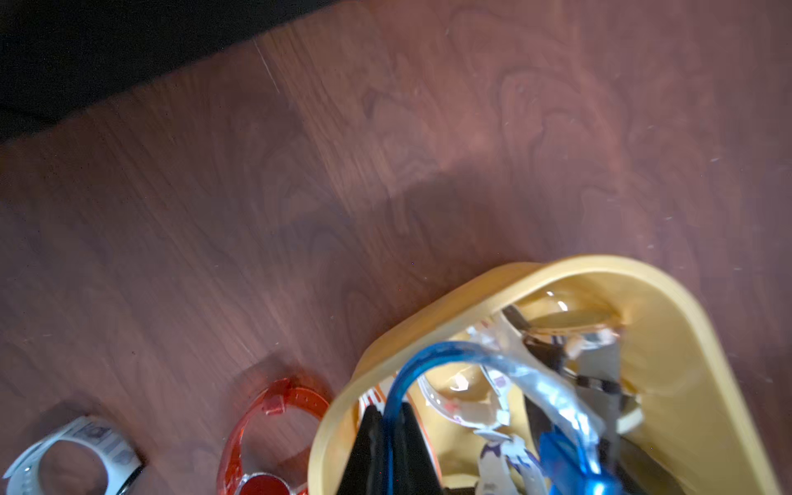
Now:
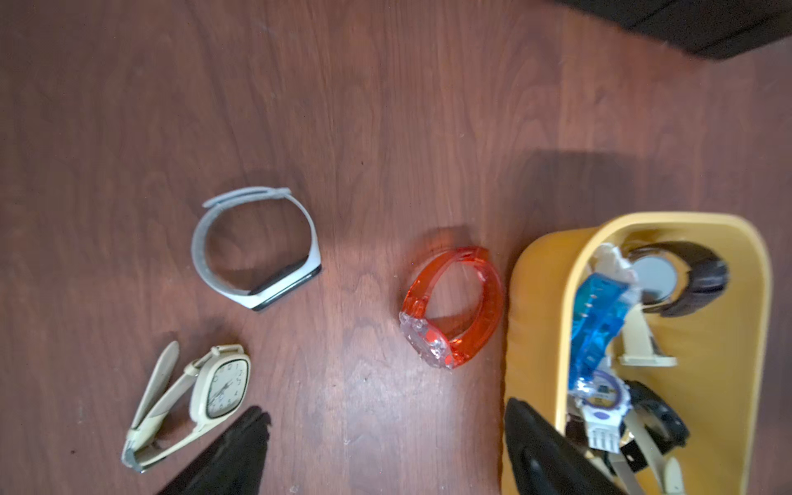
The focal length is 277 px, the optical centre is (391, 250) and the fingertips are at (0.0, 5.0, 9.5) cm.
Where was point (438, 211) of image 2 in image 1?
[233, 355]
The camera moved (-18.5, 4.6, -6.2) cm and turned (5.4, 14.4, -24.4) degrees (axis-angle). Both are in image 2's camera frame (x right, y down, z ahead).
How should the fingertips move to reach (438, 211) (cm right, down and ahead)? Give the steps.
Same point in image 1: (233, 355)
Lens distortion: small
Corrected for the turn = (233, 355) rotated by (-5.4, -14.4, 24.4) degrees = (69, 300)
Parallax in x = 69 - 438 = -369 px
Pixels from centre = 69 - 391 = -322 px
Depth = (focal length * move right - pixels from centre * move ahead) / parallax = (277 * (-18.5) - (-322) * (-6.2)) / (-369) = (-5124.5 - 1996.4) / (-369) = -7120.9 / (-369) = 19.3 cm
Right of the camera = (x - centre x) * depth / focal length = (438 - 391) * 19.3 / 277 = 3.3 cm
Down from the camera = (y - centre y) * depth / focal length = (211 - 250) * 19.3 / 277 = -2.7 cm
From the fingertips = (right, down, depth) - fingertips = (3.3, -2.7, 19.3) - (0.0, 5.0, 9.5) = (3.3, -7.7, 9.8) cm
Is that point where the fingertips would close? no
